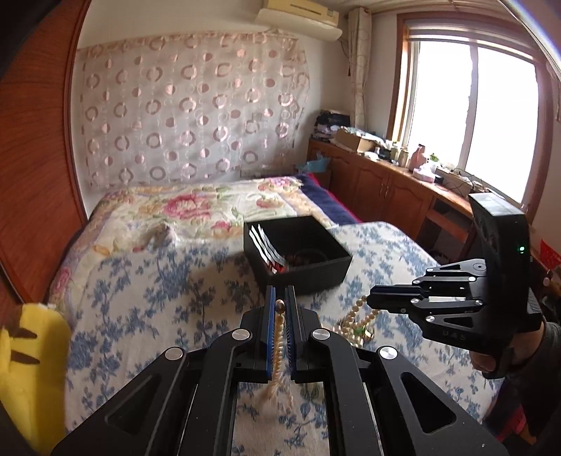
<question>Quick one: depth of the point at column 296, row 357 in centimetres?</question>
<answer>7 centimetres.</answer>
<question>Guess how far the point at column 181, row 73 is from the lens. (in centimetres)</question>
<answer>132 centimetres.</answer>
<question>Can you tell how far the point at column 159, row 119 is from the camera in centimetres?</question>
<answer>148 centimetres.</answer>
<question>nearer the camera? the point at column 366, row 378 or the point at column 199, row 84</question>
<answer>The point at column 366, row 378.</answer>
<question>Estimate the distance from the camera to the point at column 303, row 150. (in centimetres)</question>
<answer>225 centimetres.</answer>
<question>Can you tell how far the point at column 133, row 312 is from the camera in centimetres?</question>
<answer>23 centimetres.</answer>
